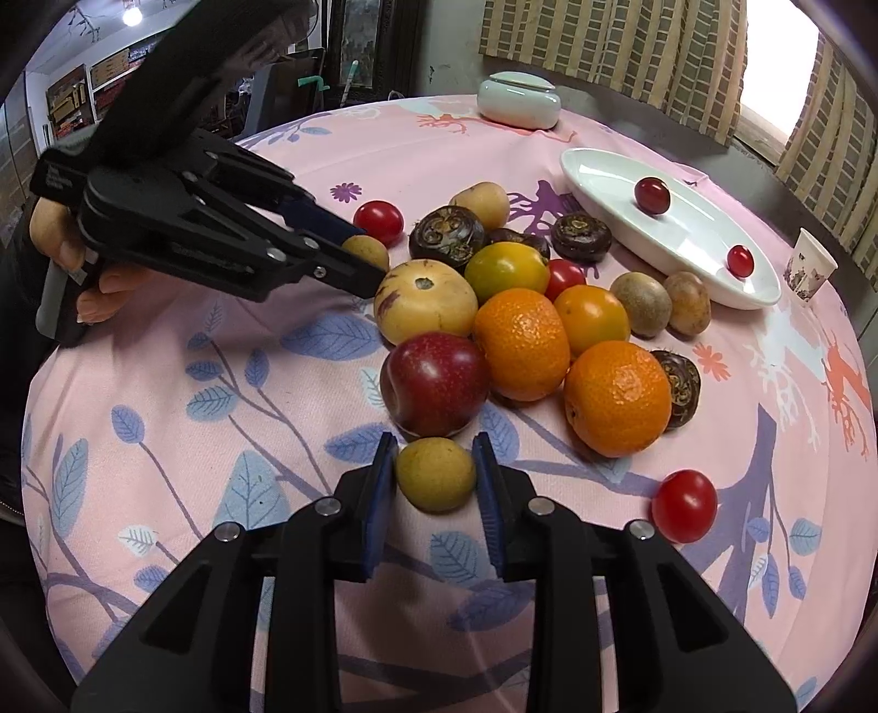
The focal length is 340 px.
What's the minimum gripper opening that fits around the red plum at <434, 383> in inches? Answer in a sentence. That'd be about 1.5 in.
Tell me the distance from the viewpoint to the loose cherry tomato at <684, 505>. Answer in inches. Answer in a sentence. Its depth is about 3.7 in.
